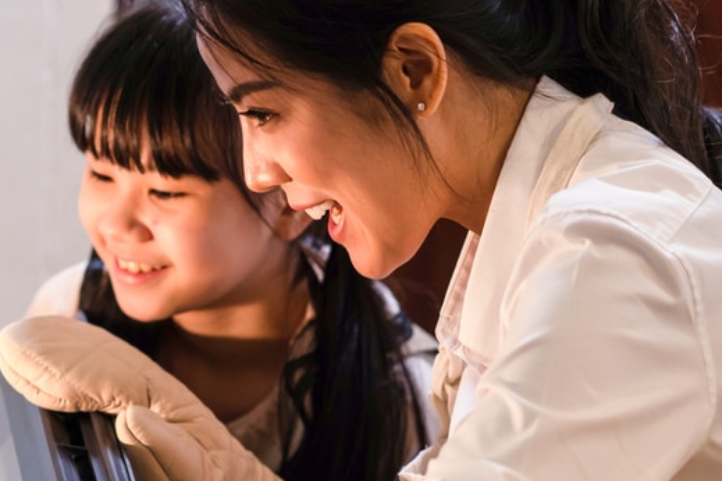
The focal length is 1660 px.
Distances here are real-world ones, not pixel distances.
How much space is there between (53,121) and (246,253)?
0.79 metres

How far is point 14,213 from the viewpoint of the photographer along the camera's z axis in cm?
226

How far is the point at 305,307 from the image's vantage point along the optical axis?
1639 millimetres

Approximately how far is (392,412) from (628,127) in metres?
0.52

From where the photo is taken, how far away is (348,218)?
117 centimetres

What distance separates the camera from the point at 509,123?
3.84ft

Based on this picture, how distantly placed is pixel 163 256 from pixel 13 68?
808 millimetres

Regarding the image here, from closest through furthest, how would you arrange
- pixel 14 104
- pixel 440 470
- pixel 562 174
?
pixel 440 470 < pixel 562 174 < pixel 14 104

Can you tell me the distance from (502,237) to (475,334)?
0.23 feet

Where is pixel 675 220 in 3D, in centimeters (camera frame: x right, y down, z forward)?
(18, -1, 96)

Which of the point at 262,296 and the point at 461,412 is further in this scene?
the point at 262,296

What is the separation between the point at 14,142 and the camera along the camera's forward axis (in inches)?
88.7

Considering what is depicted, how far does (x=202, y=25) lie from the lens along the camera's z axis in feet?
3.83

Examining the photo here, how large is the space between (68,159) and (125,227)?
0.77 m

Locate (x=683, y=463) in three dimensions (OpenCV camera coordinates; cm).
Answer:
(18, 13, 95)

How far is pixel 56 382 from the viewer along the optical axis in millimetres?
1184

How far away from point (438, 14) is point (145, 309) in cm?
54

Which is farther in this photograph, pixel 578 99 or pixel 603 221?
pixel 578 99

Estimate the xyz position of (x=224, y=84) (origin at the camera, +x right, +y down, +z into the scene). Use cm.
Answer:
(-9, -11, 115)

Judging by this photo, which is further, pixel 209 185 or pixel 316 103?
pixel 209 185

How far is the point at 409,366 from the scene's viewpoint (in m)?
1.63

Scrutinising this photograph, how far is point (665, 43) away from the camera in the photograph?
3.99 ft

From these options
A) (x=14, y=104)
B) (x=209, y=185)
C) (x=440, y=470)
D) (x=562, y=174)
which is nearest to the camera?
(x=440, y=470)
